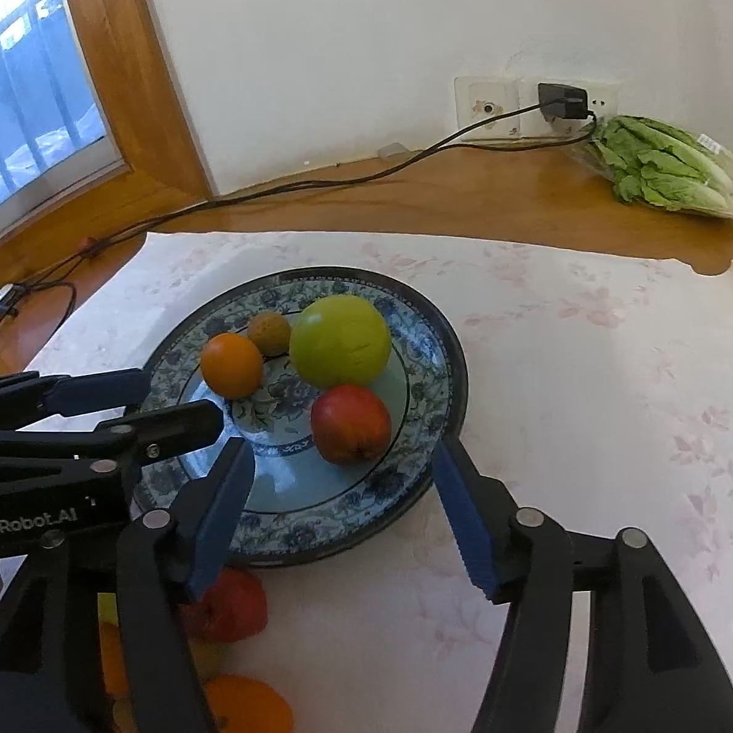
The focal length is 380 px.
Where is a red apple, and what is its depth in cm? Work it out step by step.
Position in the image: (350, 420)
Endpoints: (342, 384), (359, 462)
Apparent span = √((359 − 342)² + (462 − 384)²) = 80 px
True span ≈ 3.1 cm
Depth = focal length × true span ÷ apparent span = 380 × 3.1 ÷ 80 = 14.7 cm
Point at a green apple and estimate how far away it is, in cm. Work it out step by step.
Position in the image: (339, 337)
Endpoints: (289, 344), (390, 337)
Apparent span = √((390 − 289)² + (344 − 337)²) = 101 px
True span ≈ 4.5 cm
Depth = focal length × true span ÷ apparent span = 380 × 4.5 ÷ 101 = 16.9 cm
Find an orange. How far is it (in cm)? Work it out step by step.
Position in the image: (230, 359)
Endpoints: (232, 332), (232, 399)
Apparent span = 399 − 332 = 67 px
True span ≈ 3.3 cm
Depth = focal length × true span ÷ apparent span = 380 × 3.3 ÷ 67 = 18.7 cm
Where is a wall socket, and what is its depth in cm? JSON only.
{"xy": [479, 98], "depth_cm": 38.2}
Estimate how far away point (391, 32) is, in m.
0.328
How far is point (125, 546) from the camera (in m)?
0.060
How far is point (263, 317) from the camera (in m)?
0.198
